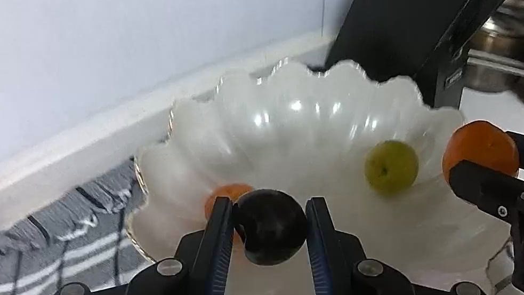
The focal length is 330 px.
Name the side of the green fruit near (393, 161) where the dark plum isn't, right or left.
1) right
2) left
1) right
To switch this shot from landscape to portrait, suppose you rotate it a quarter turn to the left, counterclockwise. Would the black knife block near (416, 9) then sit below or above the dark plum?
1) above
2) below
1) above
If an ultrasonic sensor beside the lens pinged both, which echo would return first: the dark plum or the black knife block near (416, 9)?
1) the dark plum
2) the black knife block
1) the dark plum
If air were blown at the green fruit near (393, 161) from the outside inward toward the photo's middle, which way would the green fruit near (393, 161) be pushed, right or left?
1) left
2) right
1) left
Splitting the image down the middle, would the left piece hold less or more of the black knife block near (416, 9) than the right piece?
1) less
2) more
1) less
